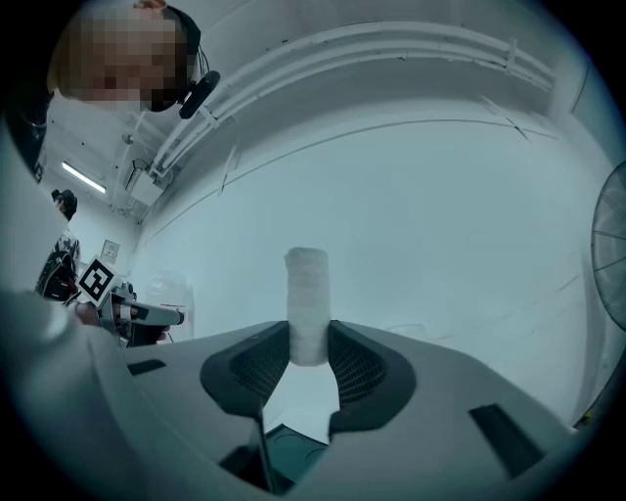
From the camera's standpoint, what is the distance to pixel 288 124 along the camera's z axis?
46.93 inches

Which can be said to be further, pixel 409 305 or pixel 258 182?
pixel 258 182

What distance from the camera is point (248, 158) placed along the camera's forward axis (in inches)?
48.97

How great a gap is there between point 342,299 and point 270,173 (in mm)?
922

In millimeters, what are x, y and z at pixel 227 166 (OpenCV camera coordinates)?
(-840, -808, 1250)

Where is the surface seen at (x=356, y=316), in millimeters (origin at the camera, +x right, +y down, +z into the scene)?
(158, 242, 482)

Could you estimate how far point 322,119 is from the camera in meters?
1.025

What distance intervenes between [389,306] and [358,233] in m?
0.301

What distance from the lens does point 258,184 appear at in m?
0.957

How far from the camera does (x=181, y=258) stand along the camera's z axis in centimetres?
108.5

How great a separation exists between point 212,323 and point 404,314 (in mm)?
961

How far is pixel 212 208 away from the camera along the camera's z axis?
110.9cm

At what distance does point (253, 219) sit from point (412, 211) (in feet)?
2.692

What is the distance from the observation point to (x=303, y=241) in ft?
2.178

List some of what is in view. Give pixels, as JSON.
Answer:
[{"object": "white cylinder", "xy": [306, 294]}, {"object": "box", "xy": [294, 451]}]

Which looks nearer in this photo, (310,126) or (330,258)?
(330,258)

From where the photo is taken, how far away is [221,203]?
1079mm

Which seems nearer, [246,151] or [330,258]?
[330,258]
